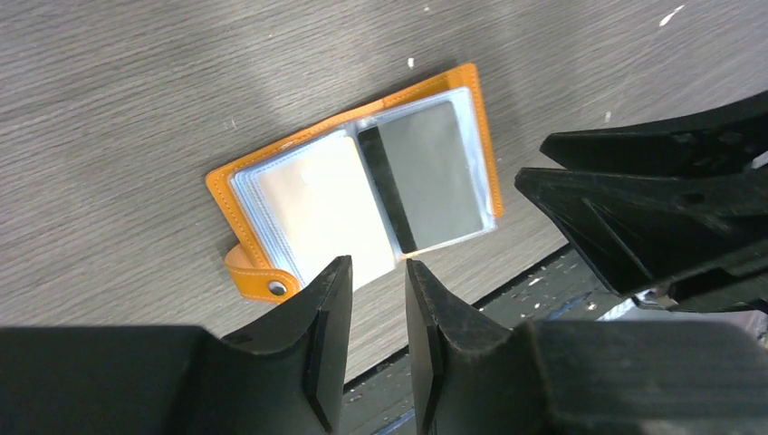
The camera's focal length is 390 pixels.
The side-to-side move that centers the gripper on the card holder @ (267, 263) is 0.058 metres left.
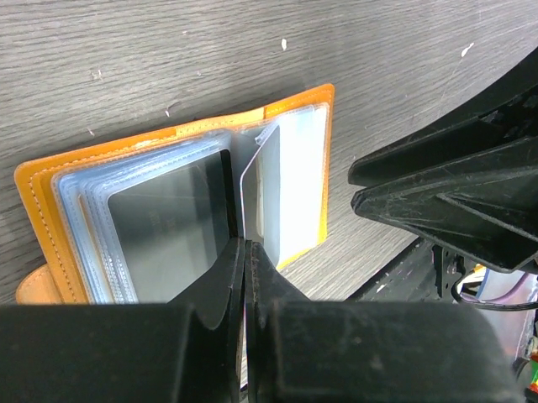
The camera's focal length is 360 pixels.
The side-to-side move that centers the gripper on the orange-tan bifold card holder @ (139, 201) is 0.039 metres left.
